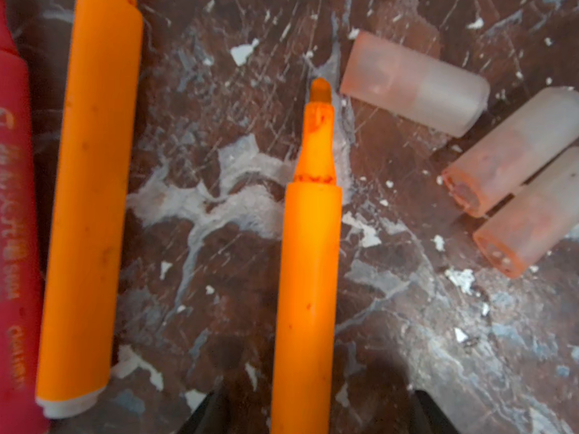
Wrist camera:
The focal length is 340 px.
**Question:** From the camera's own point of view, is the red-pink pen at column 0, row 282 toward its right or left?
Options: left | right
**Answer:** left

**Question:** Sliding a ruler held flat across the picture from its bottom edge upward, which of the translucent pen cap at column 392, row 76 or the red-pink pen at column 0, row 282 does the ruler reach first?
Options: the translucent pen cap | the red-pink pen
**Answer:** the red-pink pen

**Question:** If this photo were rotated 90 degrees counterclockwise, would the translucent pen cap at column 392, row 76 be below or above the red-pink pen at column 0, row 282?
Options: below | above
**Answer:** above

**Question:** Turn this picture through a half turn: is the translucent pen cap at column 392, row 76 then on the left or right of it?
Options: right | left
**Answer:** left

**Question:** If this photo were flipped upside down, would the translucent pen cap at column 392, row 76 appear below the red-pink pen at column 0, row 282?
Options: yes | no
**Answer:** yes

